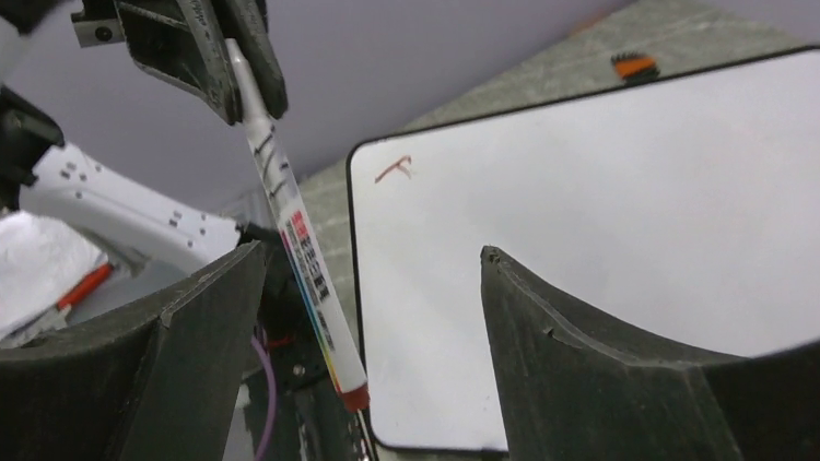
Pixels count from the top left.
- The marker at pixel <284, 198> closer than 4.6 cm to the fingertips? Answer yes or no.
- yes
